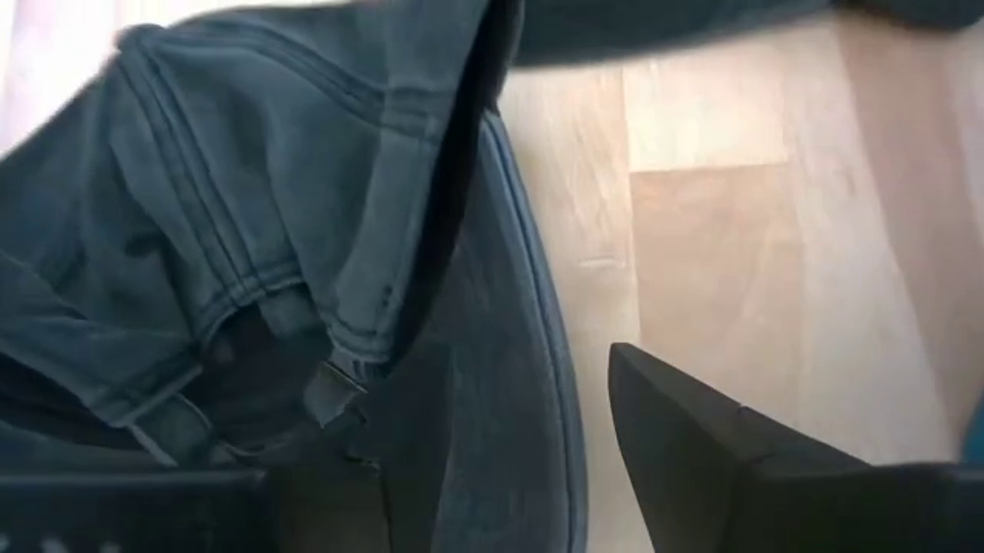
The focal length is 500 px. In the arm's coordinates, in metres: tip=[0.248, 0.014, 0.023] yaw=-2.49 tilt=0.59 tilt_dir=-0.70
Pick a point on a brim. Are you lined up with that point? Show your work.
Brim: at (515, 386)
Spot straight below the gripper: (536, 364)
Offset right in the image ≈ -0.005 m
Offset up in the image ≈ -0.005 m
Image right, in the arm's axes = (cos(yaw), sin(yaw)) = (cos(-2.49), sin(-2.49)) = (-0.795, -0.606)
Image up, in the arm's axes = (-sin(yaw), cos(yaw)) = (0.606, -0.795)
Move = offset right × image right + offset up × image up = -0.005 × (-0.795, -0.606) + (-0.005) × (0.606, -0.795) = (0.001, 0.007) m
New position = tip + move = (0.248, 0.014) + (0.001, 0.007) = (0.249, 0.021) m
Length of the move = √(0.001² + 0.007²) = 0.007 m
Lined up (within 0.02 m)? 0.007 < 0.02, so yes
